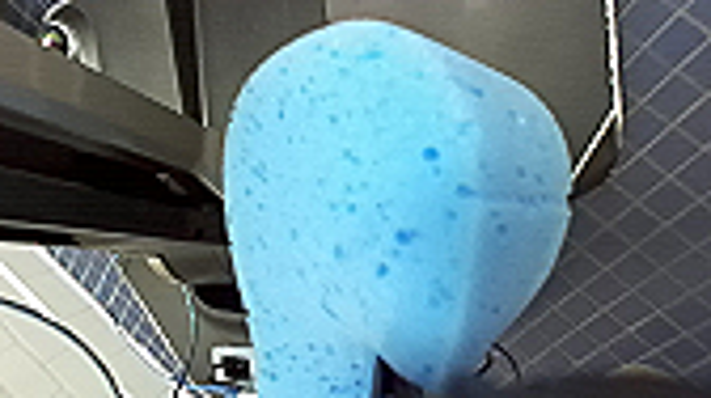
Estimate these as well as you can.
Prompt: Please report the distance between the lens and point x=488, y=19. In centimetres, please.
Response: 30.6 cm.

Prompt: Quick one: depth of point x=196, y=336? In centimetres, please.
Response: 47.0 cm.

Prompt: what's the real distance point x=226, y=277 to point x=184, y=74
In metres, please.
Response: 0.246 m.

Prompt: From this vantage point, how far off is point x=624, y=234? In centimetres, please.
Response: 57.9 cm.

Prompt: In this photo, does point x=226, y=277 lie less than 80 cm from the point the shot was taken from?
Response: Yep.

